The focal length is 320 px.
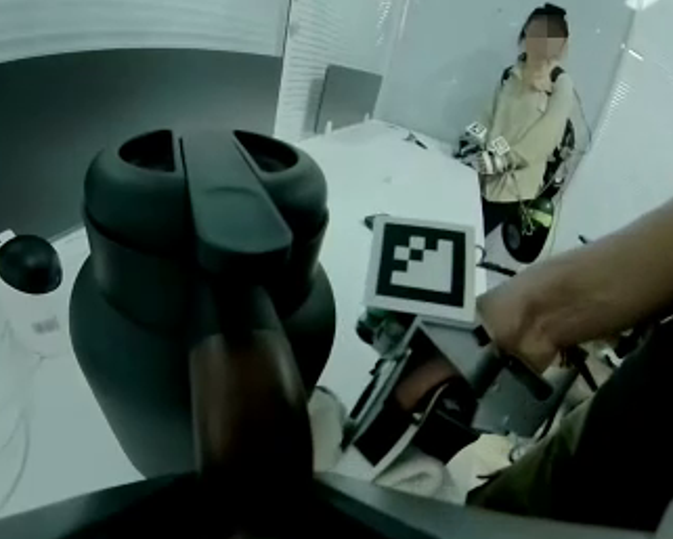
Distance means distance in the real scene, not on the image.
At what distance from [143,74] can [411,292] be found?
48.7 centimetres

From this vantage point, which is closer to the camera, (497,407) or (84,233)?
(497,407)

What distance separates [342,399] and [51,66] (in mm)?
497

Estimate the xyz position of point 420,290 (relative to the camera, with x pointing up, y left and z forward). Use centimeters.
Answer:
(-1.1, -4.8, 18.6)

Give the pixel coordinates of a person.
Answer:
[529, 128]

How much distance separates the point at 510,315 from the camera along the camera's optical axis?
0.193 m

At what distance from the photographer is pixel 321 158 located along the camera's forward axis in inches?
36.73

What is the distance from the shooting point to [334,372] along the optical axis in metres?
0.316

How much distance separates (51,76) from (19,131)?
7.7 centimetres

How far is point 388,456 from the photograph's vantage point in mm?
172

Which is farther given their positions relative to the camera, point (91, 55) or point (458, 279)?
point (91, 55)

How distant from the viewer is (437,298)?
0.602 feet

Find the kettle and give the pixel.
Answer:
(193,252)

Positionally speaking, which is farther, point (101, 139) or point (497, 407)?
point (101, 139)

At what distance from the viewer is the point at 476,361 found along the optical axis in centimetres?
17.2

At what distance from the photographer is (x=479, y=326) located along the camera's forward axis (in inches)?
6.99

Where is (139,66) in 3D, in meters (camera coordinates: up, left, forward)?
(0.315, 0.263, 0.372)

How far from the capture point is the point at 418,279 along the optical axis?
0.190 meters

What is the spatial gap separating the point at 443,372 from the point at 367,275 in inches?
2.81
